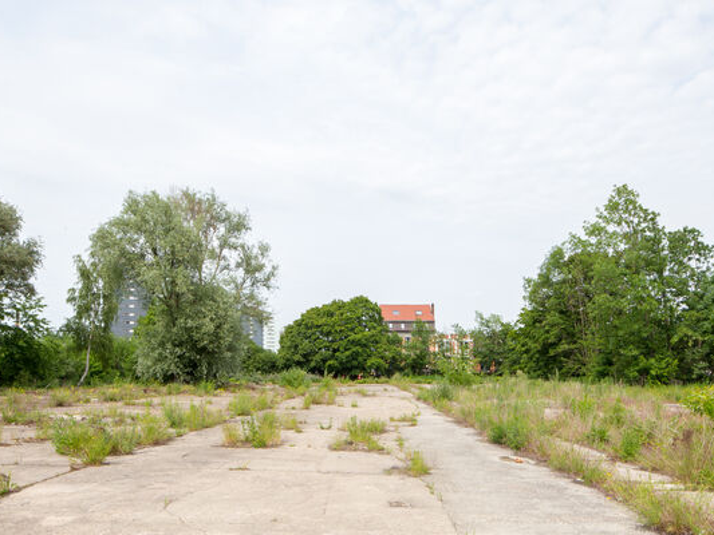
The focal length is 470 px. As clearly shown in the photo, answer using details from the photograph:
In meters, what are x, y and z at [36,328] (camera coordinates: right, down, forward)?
(-17.27, 3.29, 25.42)

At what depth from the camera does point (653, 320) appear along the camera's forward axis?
33840 mm

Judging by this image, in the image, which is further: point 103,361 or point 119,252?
point 103,361

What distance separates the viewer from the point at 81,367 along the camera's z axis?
32.8 meters

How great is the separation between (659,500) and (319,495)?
3404mm

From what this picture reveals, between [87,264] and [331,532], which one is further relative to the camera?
[87,264]

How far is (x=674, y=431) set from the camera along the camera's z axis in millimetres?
7150

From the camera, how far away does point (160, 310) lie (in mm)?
25735

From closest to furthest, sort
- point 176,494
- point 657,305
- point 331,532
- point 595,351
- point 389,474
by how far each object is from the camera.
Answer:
1. point 331,532
2. point 176,494
3. point 389,474
4. point 657,305
5. point 595,351

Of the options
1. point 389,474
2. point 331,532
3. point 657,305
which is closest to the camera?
point 331,532

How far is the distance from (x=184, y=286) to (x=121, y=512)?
21.1 meters

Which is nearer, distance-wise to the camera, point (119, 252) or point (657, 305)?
point (119, 252)

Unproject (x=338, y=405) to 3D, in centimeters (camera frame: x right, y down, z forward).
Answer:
(-72, 531, 1815)

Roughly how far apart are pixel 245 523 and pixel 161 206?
24.4 m

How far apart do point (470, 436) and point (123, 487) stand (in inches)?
293

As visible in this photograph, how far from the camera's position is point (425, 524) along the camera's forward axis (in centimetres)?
429

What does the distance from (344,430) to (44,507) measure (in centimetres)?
704

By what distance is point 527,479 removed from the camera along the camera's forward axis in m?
6.38

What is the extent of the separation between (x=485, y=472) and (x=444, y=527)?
278cm

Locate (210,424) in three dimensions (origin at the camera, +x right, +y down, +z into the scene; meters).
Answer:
(-3.47, 3.74, 11.23)

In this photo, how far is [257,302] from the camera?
121 ft

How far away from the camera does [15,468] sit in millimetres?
6250

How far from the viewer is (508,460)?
7.80 metres
